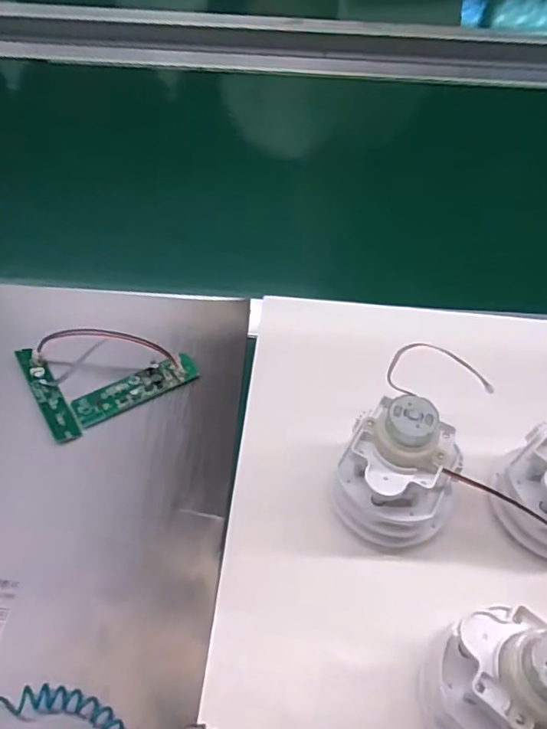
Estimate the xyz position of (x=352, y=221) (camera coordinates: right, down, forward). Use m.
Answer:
(0.174, -0.316, 1.257)

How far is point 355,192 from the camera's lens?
1236 mm

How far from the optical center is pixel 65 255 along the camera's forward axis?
4.487 ft

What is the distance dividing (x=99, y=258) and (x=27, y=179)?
0.816ft

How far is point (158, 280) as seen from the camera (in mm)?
1517

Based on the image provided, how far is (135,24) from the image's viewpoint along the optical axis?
3.375ft

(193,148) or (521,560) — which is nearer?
(521,560)

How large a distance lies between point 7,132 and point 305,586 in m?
1.18

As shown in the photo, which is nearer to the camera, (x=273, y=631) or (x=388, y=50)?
(x=273, y=631)

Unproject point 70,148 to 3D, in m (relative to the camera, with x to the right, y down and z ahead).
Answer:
(-0.452, -0.481, 1.261)

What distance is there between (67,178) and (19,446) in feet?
3.66

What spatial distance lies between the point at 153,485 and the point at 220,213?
4.132 ft

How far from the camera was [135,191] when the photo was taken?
139.5cm

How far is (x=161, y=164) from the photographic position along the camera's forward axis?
138.8 cm

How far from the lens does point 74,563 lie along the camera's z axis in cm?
30.2

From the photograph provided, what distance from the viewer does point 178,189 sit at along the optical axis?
1.44m

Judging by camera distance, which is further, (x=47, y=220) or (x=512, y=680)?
(x=47, y=220)

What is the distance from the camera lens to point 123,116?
129.2cm

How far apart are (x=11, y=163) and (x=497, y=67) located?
96.6 centimetres

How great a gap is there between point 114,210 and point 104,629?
1.26 m

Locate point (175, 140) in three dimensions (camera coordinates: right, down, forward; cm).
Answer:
(-23.6, -54.2, 137.4)

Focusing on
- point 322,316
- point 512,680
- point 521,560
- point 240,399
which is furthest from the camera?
point 322,316

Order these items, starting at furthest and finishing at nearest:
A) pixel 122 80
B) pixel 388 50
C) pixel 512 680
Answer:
1. pixel 122 80
2. pixel 388 50
3. pixel 512 680
